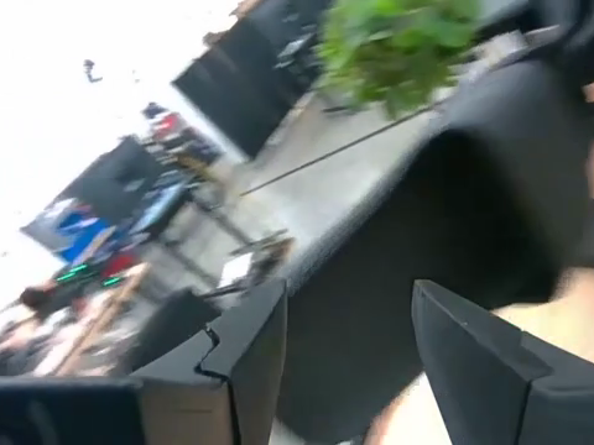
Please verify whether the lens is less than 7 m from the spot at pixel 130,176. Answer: Yes
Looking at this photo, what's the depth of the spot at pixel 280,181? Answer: Depth: 4.69 m.
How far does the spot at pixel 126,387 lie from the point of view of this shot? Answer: Roughly 0.04 m from the viewpoint.
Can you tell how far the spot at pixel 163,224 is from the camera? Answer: I'd estimate 3.14 m.
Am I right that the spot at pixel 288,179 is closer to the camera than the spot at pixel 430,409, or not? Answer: No
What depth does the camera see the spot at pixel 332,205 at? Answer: About 3.33 m from the camera.
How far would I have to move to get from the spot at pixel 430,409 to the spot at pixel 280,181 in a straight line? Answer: roughly 4.25 m
